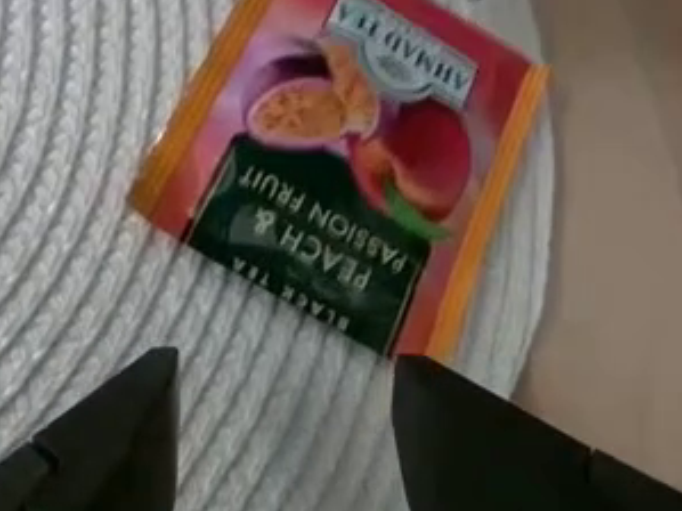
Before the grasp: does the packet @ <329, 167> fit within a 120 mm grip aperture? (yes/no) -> Yes.
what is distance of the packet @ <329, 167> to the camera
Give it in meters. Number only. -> 0.143
